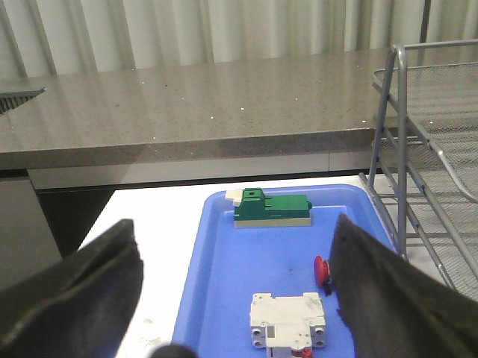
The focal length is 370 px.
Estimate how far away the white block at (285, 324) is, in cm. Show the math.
True size ≈ 7.5 cm
Endpoints: (250, 325), (325, 324)
Apparent size = sqrt((325 - 250)^2 + (325 - 324)^2) = 75 px
Distance from the camera = focal length * true size / apparent size = 370 * 7.5 / 75 = 37.0 cm
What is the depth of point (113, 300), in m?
0.089
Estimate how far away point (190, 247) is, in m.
0.553
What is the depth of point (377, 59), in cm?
107.8
